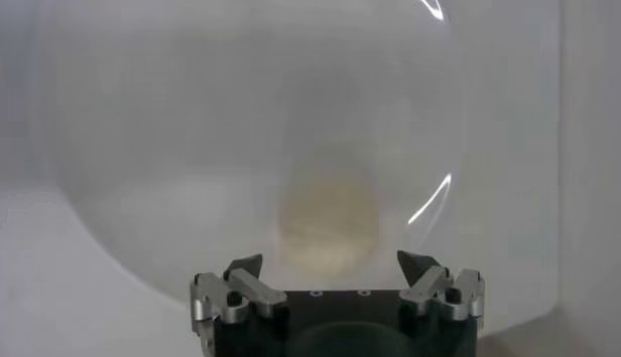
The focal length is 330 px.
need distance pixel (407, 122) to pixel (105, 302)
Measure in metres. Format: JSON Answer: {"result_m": 0.27}
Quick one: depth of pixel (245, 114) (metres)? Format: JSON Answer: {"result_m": 0.25}
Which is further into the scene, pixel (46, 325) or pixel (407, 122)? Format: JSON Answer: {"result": "pixel (407, 122)"}
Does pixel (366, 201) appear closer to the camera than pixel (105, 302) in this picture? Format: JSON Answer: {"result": false}
